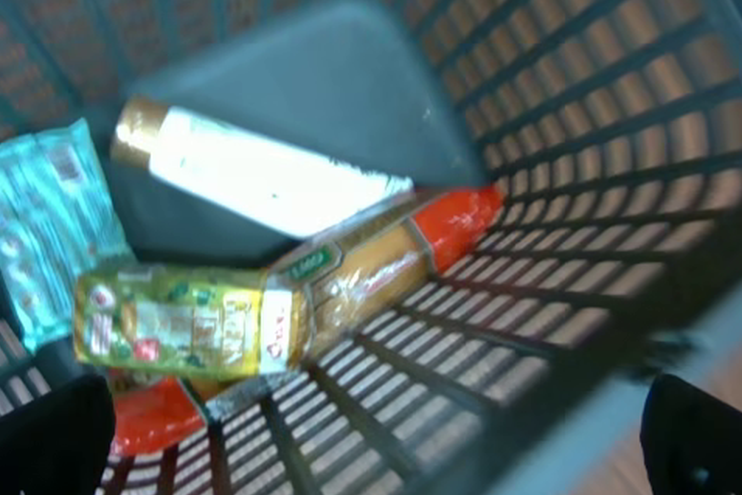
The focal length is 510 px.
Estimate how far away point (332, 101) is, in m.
0.403
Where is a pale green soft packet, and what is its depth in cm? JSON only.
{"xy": [30, 185], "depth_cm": 31.0}
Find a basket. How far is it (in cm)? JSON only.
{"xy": [637, 69], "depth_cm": 26.7}
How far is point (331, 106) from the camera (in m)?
0.403
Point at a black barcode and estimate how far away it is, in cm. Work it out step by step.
Pixel: (64, 162)
Endpoints: (58, 147), (73, 183)
Span in pixels = sqrt((73 - 58)**2 + (183 - 147)**2) = 39 px
Actual span ~ 2.5 cm
Depth = focal length * actual span / span in pixels = 510 * 2.5 / 39 = 32.7 cm
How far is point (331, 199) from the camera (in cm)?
36.8
